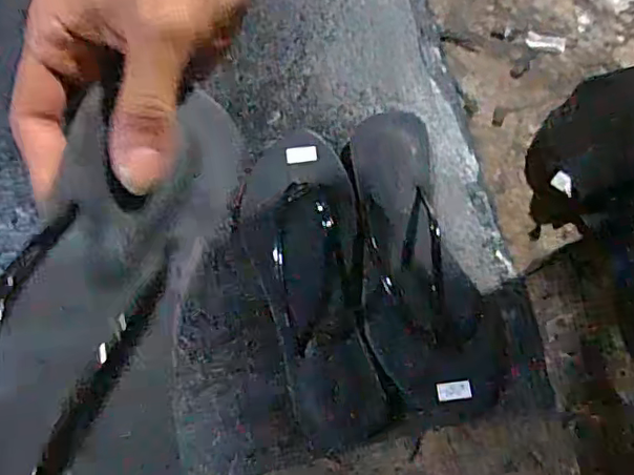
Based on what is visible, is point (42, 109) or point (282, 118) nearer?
point (42, 109)

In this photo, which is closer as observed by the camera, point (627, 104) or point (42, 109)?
point (42, 109)

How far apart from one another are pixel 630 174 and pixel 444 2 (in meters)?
0.222

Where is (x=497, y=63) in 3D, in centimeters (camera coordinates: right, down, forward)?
(15.9, -15.4, 52.9)

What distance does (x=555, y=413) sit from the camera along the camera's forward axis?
458 mm

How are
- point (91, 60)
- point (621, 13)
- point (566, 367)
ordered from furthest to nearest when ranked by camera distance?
1. point (621, 13)
2. point (566, 367)
3. point (91, 60)

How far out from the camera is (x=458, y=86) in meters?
0.527

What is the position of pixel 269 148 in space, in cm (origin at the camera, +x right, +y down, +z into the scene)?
(-4.0, -7.4, 50.1)

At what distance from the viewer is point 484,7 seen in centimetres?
54.1

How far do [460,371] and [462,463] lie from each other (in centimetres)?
6.9

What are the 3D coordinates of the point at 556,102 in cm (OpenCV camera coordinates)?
(20.5, -11.5, 51.0)

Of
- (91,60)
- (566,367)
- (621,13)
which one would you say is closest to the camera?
(91,60)

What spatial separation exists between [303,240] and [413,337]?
0.389 ft

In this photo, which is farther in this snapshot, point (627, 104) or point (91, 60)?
point (627, 104)

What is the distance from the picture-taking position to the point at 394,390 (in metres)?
0.470

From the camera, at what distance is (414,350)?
0.478 metres

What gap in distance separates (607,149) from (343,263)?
0.768 ft

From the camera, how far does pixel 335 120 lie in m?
0.514

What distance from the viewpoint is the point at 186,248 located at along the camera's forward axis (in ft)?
1.563

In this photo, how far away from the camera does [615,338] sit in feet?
1.512

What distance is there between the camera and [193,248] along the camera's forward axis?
47.8 centimetres

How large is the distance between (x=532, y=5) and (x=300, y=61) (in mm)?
215

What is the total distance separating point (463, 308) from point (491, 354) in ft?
0.138
